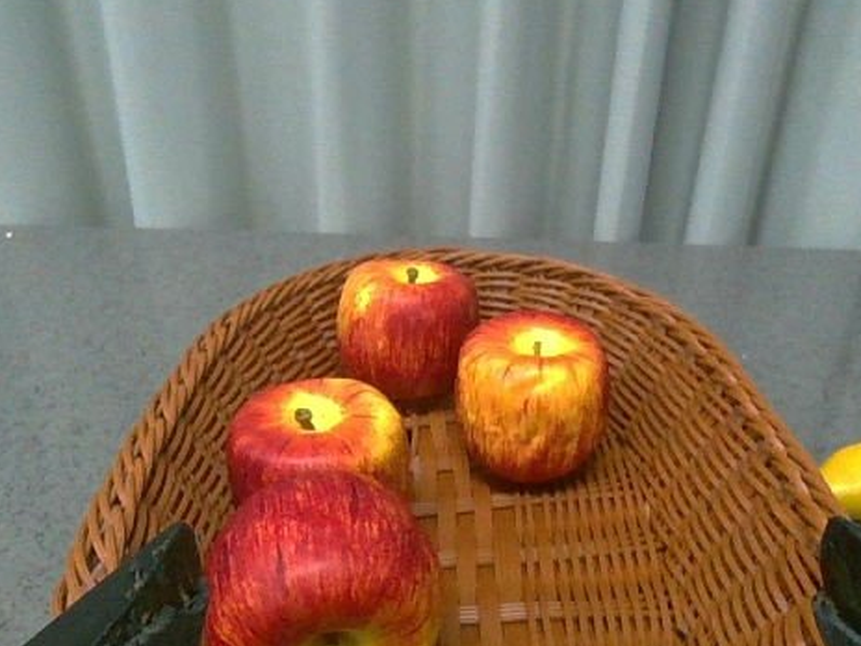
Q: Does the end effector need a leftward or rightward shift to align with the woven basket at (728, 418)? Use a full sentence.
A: Horizontally, the woven basket at (728, 418) is offset from the gripper to the right.
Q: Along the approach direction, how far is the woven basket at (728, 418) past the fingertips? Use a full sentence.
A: Only counting the approach direction, the woven basket at (728, 418) is forward of the fingertip plane by 6.6 inches.
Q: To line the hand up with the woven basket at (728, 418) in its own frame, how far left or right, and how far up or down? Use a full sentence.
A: The in-plane displacement from the gripper axis to the woven basket at (728, 418) amounts to 4.3 inches to the right and 3.6 inches down.
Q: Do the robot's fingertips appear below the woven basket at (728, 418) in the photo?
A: Yes.
